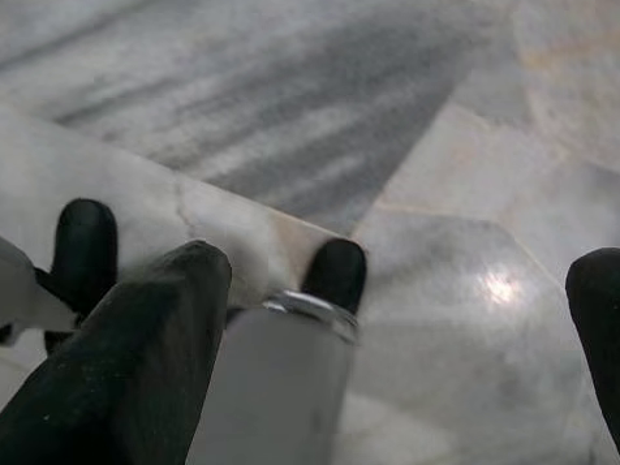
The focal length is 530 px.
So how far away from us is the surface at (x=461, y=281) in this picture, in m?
Around 0.624 m.
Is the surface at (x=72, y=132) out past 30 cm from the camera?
yes
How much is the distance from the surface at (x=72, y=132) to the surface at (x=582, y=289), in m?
Straight line: 0.671 m.
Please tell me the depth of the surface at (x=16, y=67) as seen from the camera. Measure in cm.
Roughly 66.5 cm.
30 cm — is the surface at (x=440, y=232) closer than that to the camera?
no
